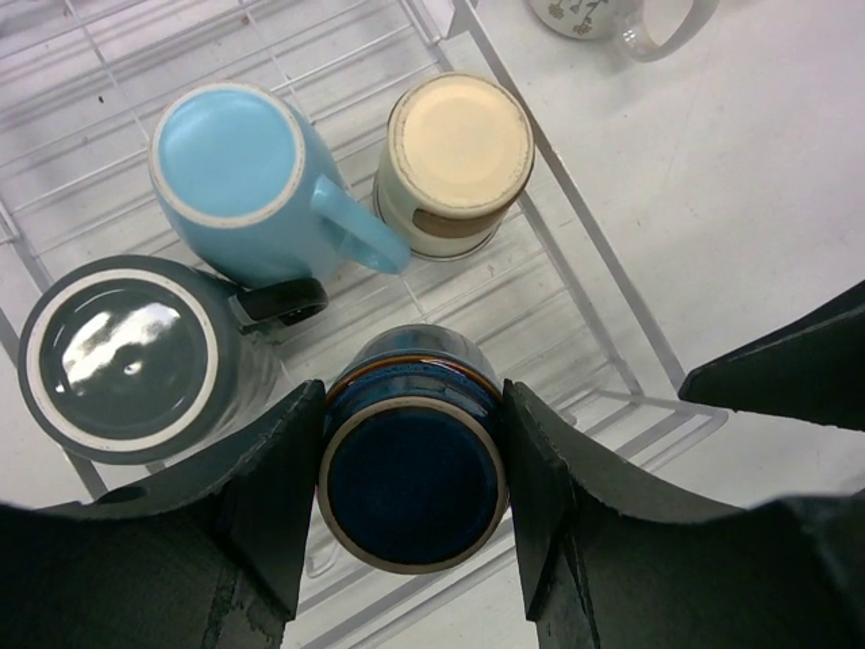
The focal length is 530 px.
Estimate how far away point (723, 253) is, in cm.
38.2
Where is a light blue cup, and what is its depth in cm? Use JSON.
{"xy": [248, 183], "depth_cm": 19.6}
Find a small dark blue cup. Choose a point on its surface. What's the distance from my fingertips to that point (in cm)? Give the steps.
Where the fingertips would meet: at (411, 415), depth ≈ 14.8 cm
Small dark blue cup: at (412, 490), depth ≈ 13.7 cm
Ahead = object depth − fingertip depth = 13.7 − 14.8 = -1.1 cm
Right of the fingertips ≈ 0.1 cm
Down from the fingertips ≈ 1.8 cm
Total distance = √(ahead² + right² + down²) = √((-1.1)² + 0.1² + 1.8²) = 2.1 cm
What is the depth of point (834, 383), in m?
0.176
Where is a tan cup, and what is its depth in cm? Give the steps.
Pixel: (457, 156)
Opposite edges: (383, 151), (525, 183)
Size in the image = √((525 − 383)² + (183 − 151)²) = 146 px
Physical size ≈ 6.3 cm
Depth = focal length × physical size ÷ size in the image = 530 × 6.3 ÷ 146 = 22.9 cm
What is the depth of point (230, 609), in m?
0.079
